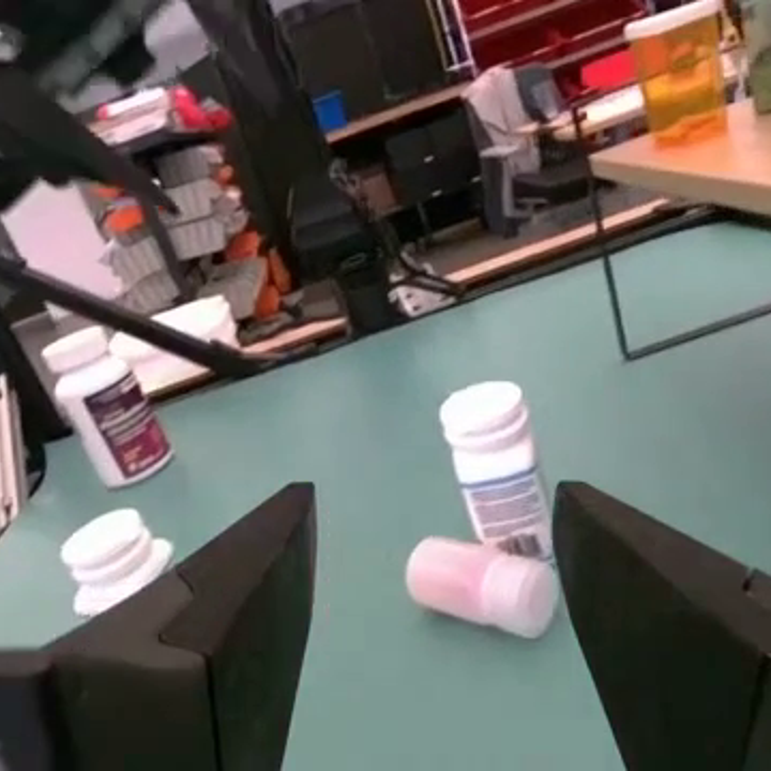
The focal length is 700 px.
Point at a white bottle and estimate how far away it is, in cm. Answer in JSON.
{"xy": [99, 397], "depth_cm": 55.2}
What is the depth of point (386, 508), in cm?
42.5
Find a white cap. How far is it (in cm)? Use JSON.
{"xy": [80, 345], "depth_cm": 54.9}
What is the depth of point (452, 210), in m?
3.642
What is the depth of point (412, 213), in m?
3.652
